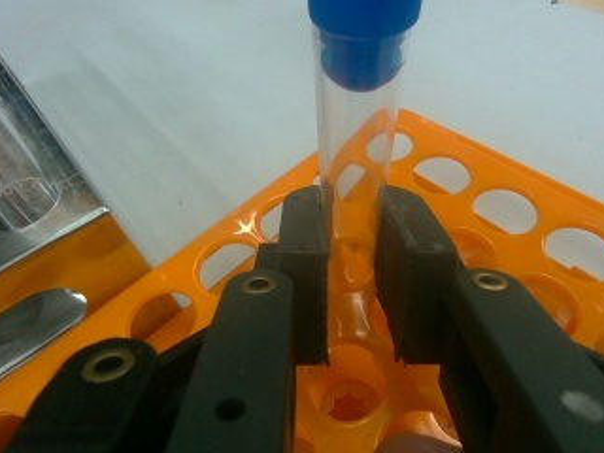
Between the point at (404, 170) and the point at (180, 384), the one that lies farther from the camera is the point at (404, 170).
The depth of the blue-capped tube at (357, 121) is 63 mm.
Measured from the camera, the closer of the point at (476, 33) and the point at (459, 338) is the point at (459, 338).
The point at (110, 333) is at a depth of 108 mm.
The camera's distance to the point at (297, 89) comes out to 247 mm.
